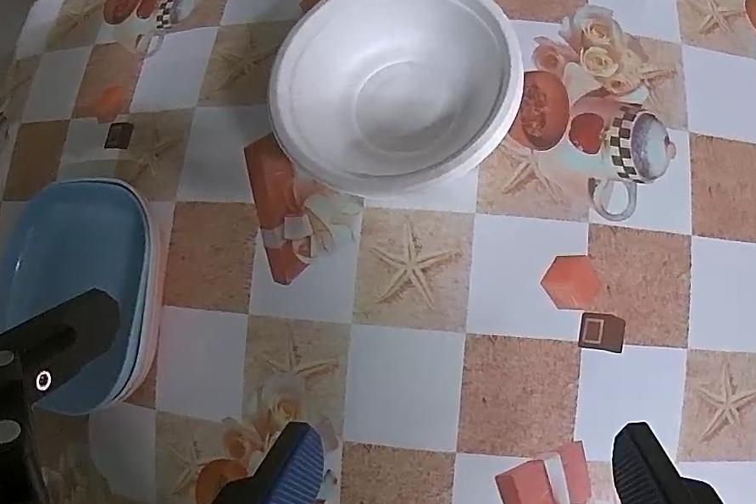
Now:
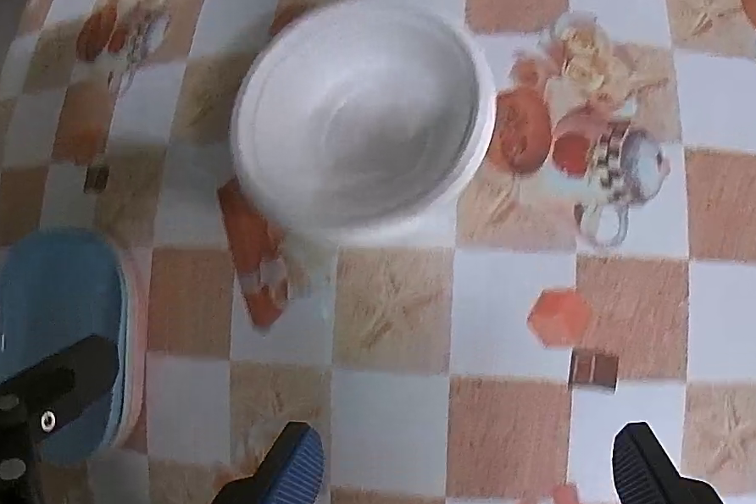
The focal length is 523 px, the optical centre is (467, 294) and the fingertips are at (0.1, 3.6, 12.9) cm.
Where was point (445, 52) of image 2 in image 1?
[479, 30]
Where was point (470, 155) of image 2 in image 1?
[496, 126]
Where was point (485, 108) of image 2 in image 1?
[514, 83]
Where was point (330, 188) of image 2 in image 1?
[359, 149]
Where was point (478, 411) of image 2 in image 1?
[491, 368]
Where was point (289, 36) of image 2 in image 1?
[328, 5]
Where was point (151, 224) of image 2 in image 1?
[175, 179]
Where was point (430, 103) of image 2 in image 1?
[460, 76]
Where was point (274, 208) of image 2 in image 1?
[304, 165]
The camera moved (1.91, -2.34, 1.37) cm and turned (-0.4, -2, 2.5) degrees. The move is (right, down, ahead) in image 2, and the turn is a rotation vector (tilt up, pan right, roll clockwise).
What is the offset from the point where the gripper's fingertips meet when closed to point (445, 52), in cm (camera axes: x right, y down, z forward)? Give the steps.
Match in image 1: (479, 30)
Lens distortion: noticeable, but triangulation still works here
With the camera's turn undone = (479, 30) rotated by (0.4, 2, -2.5) degrees = (486, 24)
Parallax in x = 486 − 445 = 41 px
Pixels from centre = 486 − 467 = 19 px
Depth = (focal length × move right − pixels from centre × move ahead) ÷ parallax = (523 × 1.91 − 19 × 1.37) ÷ 41 = (998.93 − 26.03) ÷ 41 = 972.9 ÷ 41 = 23.7 cm
Right of the camera ≈ -1.1 cm
Down from the camera ≈ -11.9 cm
From the fingertips = (right, down, depth) − fingertips = (-1.1, -11.9, 23.7) − (0.1, 3.6, 12.9) = (-1.2, -15.5, 10.8) cm
Would closing now pinch that exact spot? no
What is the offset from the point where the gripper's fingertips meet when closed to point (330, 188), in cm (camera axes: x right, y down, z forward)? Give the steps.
Match in image 1: (359, 149)
Lens distortion: small
With the camera's turn undone = (359, 149) rotated by (0.4, 2, -2.5) degrees = (371, 150)
Parallax in x = 371 − 330 = 41 px
Pixels from centre = 371 − 467 = -96 px
Depth = (focal length × move right − pixels from centre × move ahead) ÷ parallax = (523 × 1.91 − (-96) × 1.37) ÷ 41 = (998.93 − (-131.52)) ÷ 41 = 1130.45 ÷ 41 = 27.6 cm
Right of the camera ≈ -7.5 cm
Down from the camera ≈ -5.8 cm
From the fingertips = (right, down, depth) − fingertips = (-7.5, -5.8, 27.6) − (0.1, 3.6, 12.9) = (-7.6, -9.4, 14.7) cm
Would closing now pinch that exact spot? no
